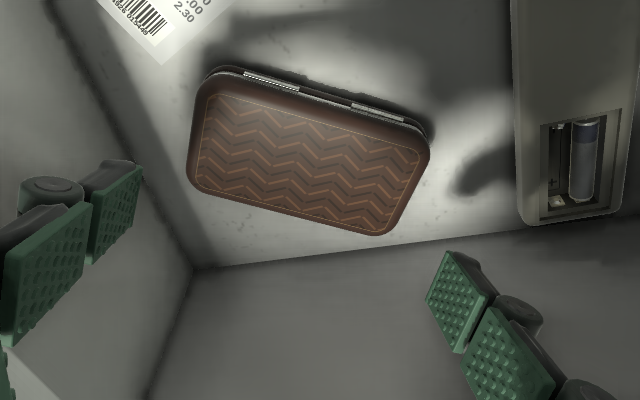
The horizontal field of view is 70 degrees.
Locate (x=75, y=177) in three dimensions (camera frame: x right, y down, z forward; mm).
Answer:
(-103, -9, 192)

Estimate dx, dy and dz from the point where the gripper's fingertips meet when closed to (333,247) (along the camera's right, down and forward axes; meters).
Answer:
(0.018, 0.010, 0.098)

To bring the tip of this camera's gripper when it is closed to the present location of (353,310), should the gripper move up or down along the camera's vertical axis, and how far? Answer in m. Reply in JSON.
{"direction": "down", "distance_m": 0.039}

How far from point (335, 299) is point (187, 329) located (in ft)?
0.268

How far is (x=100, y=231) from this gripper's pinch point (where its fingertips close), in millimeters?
65

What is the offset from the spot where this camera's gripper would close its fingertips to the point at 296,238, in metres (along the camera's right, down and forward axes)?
(-0.004, 0.005, 0.095)

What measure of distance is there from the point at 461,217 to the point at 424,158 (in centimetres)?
6.2

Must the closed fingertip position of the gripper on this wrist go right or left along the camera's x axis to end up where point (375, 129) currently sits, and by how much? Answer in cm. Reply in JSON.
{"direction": "right", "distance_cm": 3.4}

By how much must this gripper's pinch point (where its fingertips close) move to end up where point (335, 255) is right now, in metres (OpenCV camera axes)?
(0.019, 0.015, 0.099)

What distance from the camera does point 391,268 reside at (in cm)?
25.0

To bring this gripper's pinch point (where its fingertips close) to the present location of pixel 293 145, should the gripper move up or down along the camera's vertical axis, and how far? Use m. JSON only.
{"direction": "up", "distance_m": 0.041}

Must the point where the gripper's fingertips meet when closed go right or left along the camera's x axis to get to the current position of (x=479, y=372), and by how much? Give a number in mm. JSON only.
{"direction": "right", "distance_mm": 59}

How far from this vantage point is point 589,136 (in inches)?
7.81

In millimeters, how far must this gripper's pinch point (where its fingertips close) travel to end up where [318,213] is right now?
56

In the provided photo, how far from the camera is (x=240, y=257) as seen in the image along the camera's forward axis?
0.905 feet

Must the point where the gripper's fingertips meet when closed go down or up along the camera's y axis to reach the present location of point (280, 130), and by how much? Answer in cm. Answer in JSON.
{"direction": "up", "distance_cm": 4.7}

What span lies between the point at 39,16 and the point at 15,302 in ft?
0.450

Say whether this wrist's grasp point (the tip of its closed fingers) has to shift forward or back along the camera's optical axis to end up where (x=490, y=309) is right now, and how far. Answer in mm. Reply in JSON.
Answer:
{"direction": "back", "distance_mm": 26}

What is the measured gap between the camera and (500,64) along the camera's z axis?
0.198 metres

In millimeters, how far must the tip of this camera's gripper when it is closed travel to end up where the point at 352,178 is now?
55
